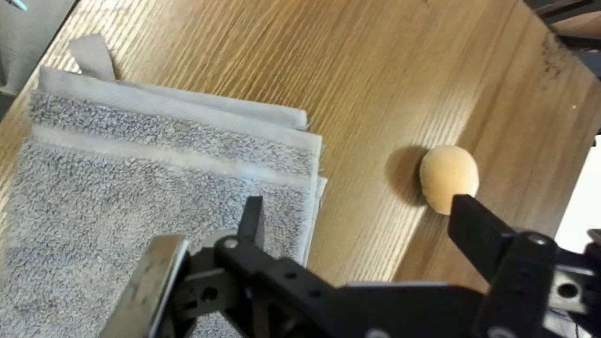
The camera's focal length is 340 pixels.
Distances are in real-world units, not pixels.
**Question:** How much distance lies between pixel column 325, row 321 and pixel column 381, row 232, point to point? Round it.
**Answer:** 0.21 m

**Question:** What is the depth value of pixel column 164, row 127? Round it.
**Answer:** 0.21 m

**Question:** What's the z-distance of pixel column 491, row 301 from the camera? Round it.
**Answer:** 0.08 m

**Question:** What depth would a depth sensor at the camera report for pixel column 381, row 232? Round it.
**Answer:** 0.28 m

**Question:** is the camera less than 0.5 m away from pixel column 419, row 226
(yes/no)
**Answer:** yes

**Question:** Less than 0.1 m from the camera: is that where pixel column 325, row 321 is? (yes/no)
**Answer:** yes

